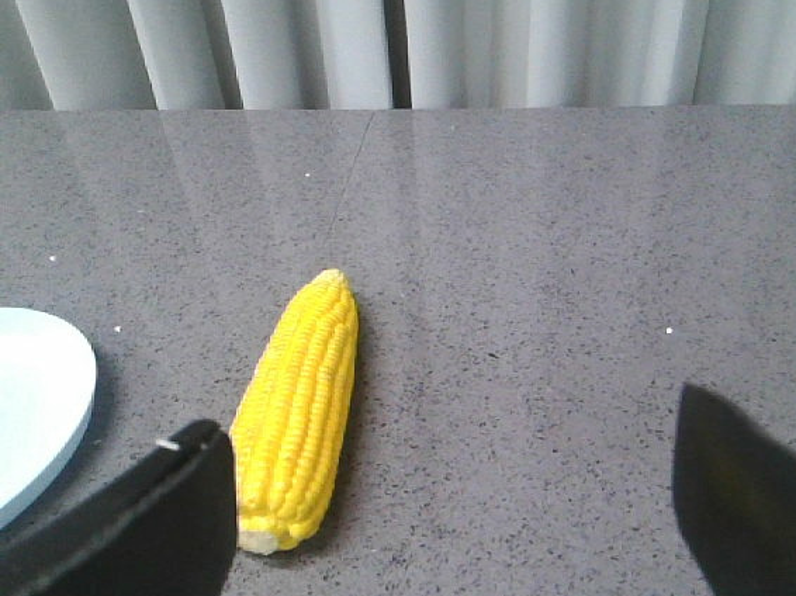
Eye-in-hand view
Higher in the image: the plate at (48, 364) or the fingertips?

the plate at (48, 364)

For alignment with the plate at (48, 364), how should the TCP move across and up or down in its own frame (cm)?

22.4 cm to the left; 11.1 cm down

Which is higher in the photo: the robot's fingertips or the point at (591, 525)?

the robot's fingertips

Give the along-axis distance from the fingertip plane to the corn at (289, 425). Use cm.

about 16.2 cm

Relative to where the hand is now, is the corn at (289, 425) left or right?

left

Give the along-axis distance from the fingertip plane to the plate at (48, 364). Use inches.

about 9.6 in

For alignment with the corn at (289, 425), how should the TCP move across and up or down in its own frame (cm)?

7.2 cm to the left; 9.7 cm down

